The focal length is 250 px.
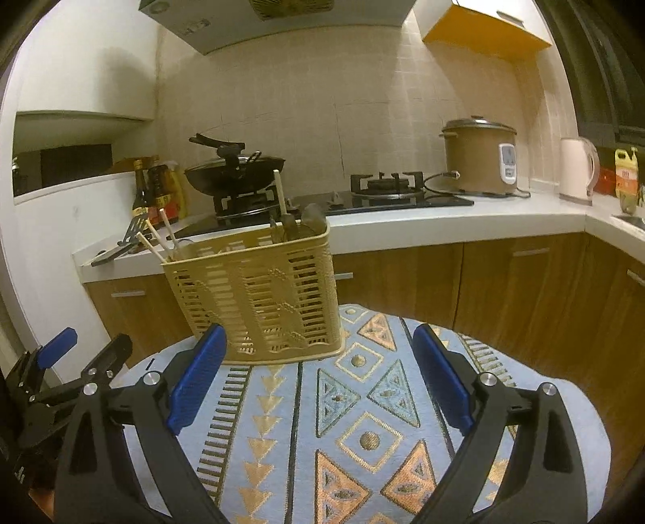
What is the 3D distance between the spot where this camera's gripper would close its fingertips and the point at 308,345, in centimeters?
15.3

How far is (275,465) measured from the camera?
0.15 meters

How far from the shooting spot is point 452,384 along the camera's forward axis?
0.07 meters

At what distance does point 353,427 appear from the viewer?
184 millimetres

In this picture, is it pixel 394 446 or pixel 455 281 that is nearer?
pixel 394 446

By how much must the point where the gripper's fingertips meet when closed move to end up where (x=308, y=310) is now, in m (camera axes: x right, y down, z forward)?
(-0.015, 0.014, 0.125)

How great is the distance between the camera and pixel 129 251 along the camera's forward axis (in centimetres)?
46.3

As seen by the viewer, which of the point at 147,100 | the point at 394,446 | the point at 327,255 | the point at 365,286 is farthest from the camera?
the point at 147,100

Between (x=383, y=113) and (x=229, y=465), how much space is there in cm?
107.7

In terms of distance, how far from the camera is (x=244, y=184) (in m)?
0.62

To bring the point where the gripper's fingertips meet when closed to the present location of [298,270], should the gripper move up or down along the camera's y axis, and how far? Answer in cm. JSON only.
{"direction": "up", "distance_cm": 2.9}

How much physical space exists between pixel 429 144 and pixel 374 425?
1.01 metres

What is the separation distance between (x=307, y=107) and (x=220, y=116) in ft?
1.21

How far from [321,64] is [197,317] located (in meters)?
1.00

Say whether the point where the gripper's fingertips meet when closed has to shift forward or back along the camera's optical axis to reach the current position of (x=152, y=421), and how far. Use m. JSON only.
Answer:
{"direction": "back", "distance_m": 0.081}

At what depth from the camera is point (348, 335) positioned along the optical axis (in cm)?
30.6

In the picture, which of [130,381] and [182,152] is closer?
[130,381]

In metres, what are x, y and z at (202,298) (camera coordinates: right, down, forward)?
(-0.128, 0.039, 0.243)

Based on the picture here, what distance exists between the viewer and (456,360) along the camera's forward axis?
75 millimetres

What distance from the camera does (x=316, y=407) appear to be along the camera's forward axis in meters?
0.21

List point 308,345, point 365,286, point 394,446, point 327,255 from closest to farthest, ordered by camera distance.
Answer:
point 394,446, point 327,255, point 308,345, point 365,286

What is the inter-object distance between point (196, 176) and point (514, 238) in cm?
79.1

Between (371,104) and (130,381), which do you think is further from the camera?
(371,104)

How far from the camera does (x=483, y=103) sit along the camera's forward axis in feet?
2.53

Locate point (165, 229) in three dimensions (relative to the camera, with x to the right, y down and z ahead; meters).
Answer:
(-0.538, -0.115, 0.729)

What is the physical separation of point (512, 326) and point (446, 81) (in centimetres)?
98.2

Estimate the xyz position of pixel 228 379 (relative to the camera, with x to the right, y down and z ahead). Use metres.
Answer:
(-0.109, 0.139, 0.256)
